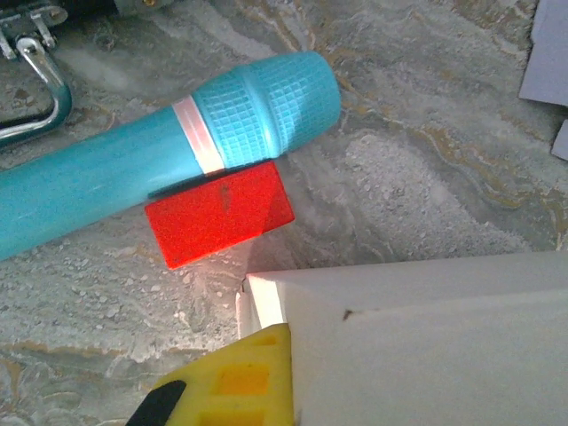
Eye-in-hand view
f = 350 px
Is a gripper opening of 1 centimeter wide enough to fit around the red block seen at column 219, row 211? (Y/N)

N

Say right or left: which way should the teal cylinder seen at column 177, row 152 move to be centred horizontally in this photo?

right

